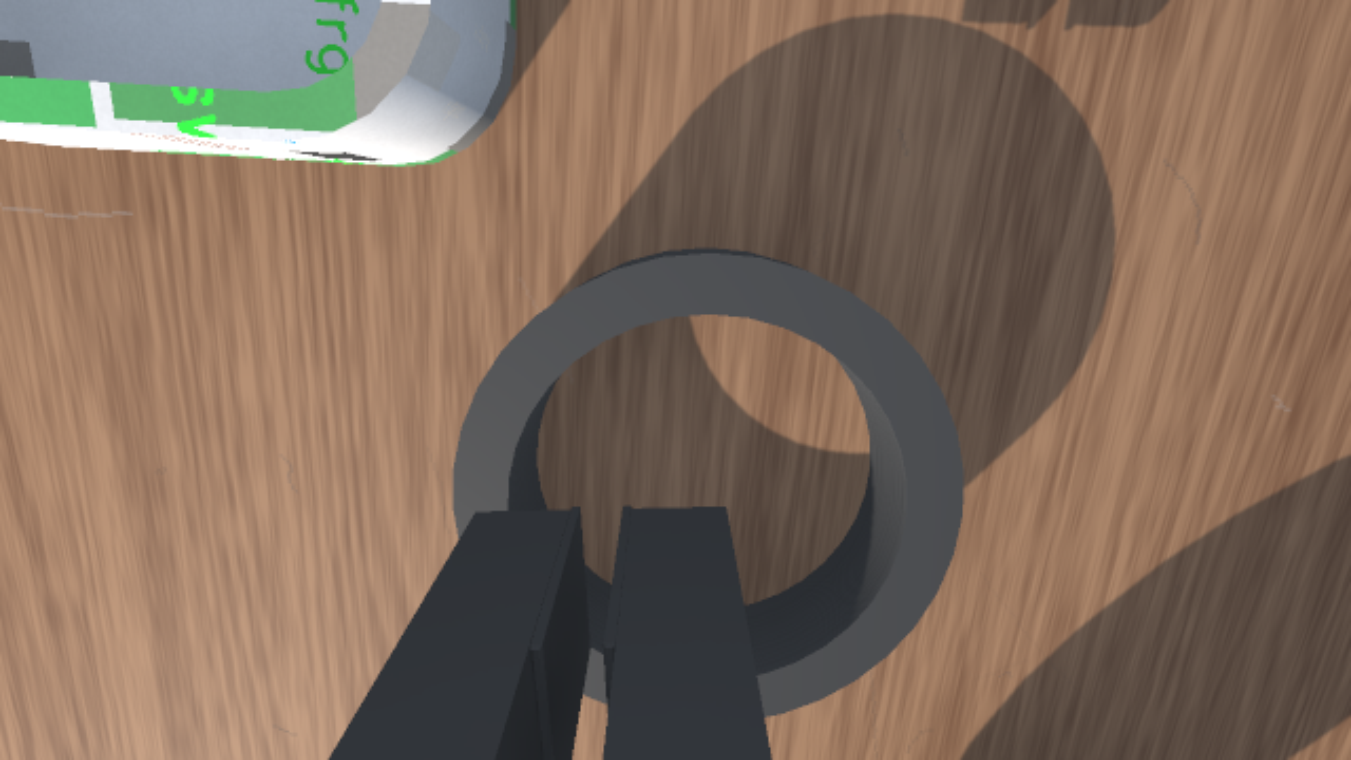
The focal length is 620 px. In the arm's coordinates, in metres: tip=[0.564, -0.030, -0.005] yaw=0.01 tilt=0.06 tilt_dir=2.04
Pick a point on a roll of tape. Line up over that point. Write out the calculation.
Roll of tape: at (893, 509)
Going straight down, the gripper lands at: (635, 446)
Offset right in the image ≈ 0.053 m
Offset up in the image ≈ -0.008 m
Image right, in the arm's axes = (cos(yaw), sin(yaw)) = (cos(0.01), sin(0.01)) = (1.000, 0.010)
Image up, in the arm's axes = (-sin(yaw), cos(yaw)) = (-0.010, 1.000)
Move = offset right × image right + offset up × image up = 0.053 × (1.000, 0.010) + (-0.008) × (-0.010, 1.000) = (0.053, -0.007) m
Goal = tip + move = (0.564, -0.030) + (0.053, -0.007) = (0.617, -0.037) m
Distance to move = √(0.053² + (-0.007)²) = 0.053 m
Lined up already (within 0.02 m)? 0.053 ≥ 0.02, so no
